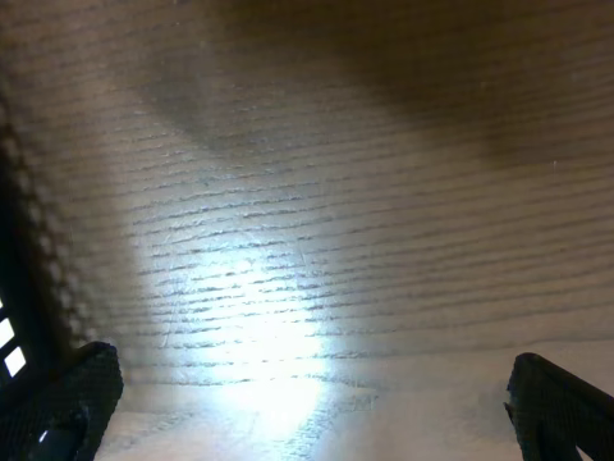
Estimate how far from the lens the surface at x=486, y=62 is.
14.0 cm.
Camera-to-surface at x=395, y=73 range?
14.1 cm.
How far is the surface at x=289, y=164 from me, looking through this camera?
15.2 cm.
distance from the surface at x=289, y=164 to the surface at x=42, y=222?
9.9 cm.
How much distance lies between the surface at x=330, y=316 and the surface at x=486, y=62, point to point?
11.1 cm.
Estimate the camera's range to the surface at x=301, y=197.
15.6 cm.
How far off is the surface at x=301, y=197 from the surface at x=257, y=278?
3.8 cm.
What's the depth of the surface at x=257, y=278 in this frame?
16.8 cm.
